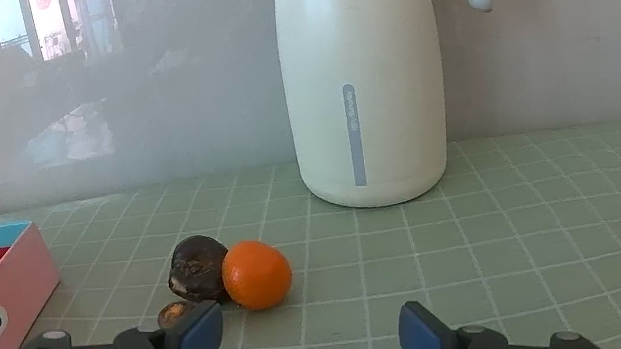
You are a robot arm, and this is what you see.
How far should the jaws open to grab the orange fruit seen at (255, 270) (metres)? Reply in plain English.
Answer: About 0.043 m, judging by the image.
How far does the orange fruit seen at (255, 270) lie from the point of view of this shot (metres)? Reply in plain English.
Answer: The camera is 0.251 m from the orange fruit seen at (255, 270).
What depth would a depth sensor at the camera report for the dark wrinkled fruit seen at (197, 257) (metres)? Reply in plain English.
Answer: That's 0.285 m.
